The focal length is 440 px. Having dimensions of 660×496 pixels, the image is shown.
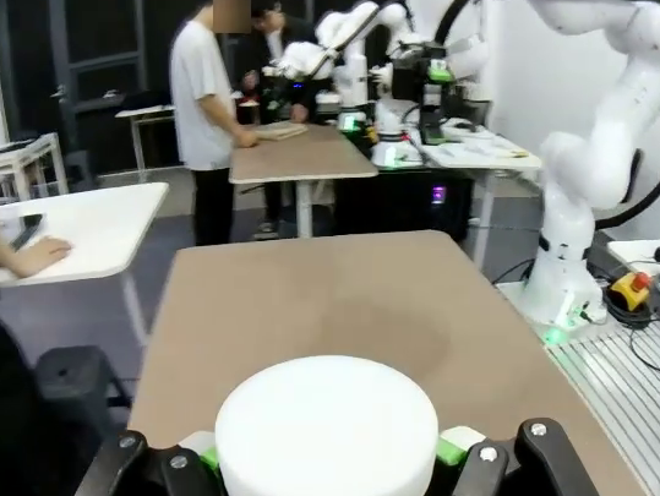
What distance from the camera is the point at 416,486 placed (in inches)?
3.77

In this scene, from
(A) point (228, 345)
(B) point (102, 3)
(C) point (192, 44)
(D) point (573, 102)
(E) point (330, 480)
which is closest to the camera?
(E) point (330, 480)

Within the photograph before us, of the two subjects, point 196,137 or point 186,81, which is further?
point 196,137

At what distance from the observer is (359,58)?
2.454 metres

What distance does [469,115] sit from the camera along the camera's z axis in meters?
4.332

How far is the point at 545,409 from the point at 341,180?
2.179 metres

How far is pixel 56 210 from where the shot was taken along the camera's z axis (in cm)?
119.6

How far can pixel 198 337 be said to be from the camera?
0.649 metres

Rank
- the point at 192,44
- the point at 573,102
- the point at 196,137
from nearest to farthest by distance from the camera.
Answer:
the point at 192,44 → the point at 196,137 → the point at 573,102

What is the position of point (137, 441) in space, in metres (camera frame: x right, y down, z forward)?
(-0.054, 0.053, 0.108)

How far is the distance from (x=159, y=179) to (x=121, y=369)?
306.4 centimetres

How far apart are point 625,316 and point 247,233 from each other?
2.620 metres

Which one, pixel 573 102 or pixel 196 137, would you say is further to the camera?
pixel 573 102

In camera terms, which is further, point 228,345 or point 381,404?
point 228,345

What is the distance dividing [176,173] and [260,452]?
4.941m

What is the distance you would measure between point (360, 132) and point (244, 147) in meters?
0.676

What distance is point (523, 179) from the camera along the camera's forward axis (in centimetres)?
433.9

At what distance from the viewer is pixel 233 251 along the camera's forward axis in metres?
0.911

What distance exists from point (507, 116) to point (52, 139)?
4.391 m

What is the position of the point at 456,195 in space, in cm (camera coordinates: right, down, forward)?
(81.2, -34.5, 277.5)

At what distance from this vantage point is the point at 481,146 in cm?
215.2

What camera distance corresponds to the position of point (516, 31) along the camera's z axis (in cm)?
360.6

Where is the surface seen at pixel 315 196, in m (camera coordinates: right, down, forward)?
(-0.101, -0.354, 3.032)
